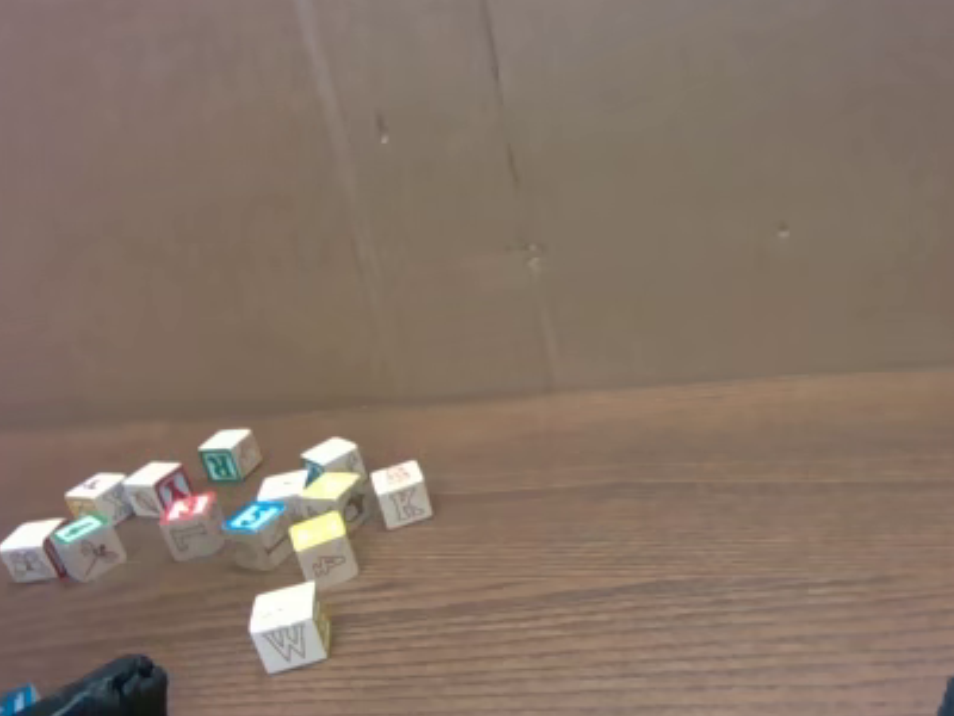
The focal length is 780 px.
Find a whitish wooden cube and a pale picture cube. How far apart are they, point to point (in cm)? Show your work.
Whitish wooden cube: pixel (289, 624), depth ≈ 37.9 cm
Pale picture cube: pixel (232, 452), depth ≈ 58.6 cm
Difference in the image plane ≈ 14.1 cm
Depth difference = 58.6 - 37.9 = 20.7 cm
Total distance = sqrt(difference in the image plane^2 + depth difference^2) = sqrt(14.1^2 + 20.7^2) = 25.0 cm
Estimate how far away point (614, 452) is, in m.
0.548
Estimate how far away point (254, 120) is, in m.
0.614
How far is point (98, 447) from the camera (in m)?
0.715
